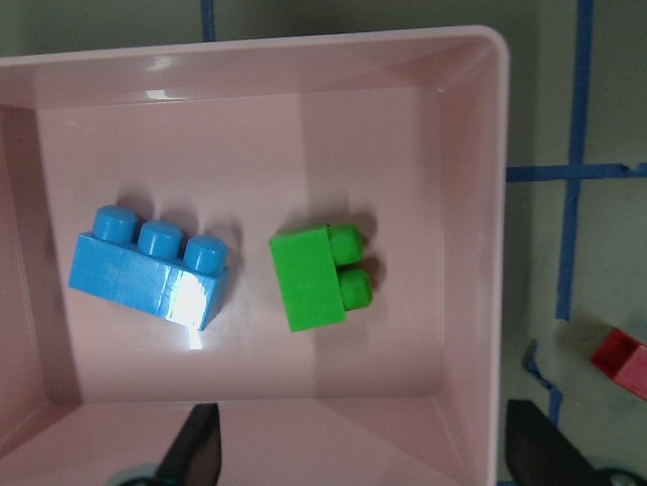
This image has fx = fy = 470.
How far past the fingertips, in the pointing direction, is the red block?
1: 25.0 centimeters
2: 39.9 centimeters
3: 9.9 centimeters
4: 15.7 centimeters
4
